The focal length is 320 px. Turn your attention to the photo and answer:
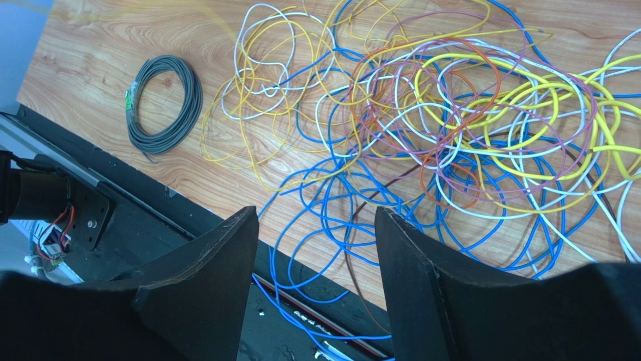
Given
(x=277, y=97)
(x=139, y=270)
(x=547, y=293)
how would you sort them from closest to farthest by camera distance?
(x=547, y=293)
(x=139, y=270)
(x=277, y=97)

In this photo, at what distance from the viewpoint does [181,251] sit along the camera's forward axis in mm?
94

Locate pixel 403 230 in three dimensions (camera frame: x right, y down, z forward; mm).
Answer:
(29, 17, 109)

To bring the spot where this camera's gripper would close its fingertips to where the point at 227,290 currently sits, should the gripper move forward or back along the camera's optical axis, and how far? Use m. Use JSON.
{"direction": "back", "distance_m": 0.049}

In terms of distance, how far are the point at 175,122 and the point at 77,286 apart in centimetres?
36.0

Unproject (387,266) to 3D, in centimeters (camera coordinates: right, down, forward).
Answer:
(2.6, 3.3, 12.0)

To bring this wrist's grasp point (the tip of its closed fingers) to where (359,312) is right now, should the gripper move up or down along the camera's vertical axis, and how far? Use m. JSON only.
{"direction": "down", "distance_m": 0.095}

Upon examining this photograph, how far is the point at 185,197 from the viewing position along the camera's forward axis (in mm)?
380

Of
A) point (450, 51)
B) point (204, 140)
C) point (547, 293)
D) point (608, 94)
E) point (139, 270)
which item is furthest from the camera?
point (204, 140)

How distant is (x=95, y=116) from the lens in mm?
454

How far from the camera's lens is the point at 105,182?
430 millimetres

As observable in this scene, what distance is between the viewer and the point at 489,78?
253 mm

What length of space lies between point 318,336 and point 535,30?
0.300 meters

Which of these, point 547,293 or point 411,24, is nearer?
point 547,293

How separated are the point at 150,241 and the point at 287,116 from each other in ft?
0.710

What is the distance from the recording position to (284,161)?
12.49 inches

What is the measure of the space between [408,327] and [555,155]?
0.669 ft

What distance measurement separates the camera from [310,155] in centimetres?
30.7

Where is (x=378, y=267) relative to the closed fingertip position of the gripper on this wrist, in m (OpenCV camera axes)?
(0.052, 0.056, 0.117)

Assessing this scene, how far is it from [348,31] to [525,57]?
0.150 meters

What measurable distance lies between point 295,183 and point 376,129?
0.296 ft

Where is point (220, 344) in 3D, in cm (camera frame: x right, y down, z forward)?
(-2.8, 4.8, 9.3)

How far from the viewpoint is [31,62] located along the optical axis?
21.58 inches

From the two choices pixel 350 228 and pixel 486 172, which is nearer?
pixel 486 172

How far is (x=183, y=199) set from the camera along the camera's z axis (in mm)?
382

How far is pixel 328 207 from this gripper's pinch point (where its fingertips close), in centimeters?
14.3

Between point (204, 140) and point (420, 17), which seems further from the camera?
point (204, 140)
